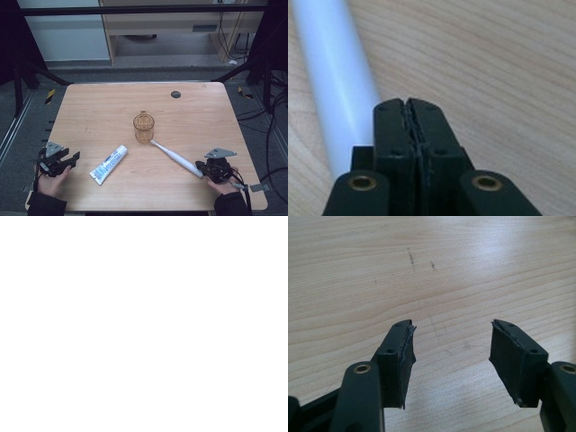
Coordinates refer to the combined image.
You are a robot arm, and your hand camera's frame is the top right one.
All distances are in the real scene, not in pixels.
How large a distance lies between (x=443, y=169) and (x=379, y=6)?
0.373 ft

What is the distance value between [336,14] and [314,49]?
0.065ft

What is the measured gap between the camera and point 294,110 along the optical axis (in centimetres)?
14.0

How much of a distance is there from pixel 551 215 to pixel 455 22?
91 millimetres

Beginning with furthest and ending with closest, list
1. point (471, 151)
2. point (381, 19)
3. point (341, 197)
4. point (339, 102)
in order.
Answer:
point (381, 19), point (471, 151), point (339, 102), point (341, 197)

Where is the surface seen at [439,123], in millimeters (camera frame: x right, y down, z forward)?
(2, 4, 91)

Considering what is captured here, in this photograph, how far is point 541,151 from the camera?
0.142m

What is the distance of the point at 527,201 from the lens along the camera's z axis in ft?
0.226

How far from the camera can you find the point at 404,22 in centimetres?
16.4

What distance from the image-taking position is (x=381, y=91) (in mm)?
147

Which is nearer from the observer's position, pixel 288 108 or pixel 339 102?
pixel 339 102

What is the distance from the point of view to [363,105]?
4.53 inches

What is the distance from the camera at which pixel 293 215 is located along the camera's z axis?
122mm

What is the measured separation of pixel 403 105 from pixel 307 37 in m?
0.065

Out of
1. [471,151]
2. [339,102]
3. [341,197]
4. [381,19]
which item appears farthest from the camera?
[381,19]

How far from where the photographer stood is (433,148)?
79 mm

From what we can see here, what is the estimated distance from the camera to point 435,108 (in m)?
0.099

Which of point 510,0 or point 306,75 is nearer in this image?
point 306,75

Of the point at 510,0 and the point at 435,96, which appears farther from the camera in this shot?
the point at 510,0

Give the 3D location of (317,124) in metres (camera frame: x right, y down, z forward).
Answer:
(-0.047, 0.007, 0.138)

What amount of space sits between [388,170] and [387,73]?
0.267ft

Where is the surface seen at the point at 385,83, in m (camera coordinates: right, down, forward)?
(-0.020, -0.011, 0.149)

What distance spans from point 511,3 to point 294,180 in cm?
12.8
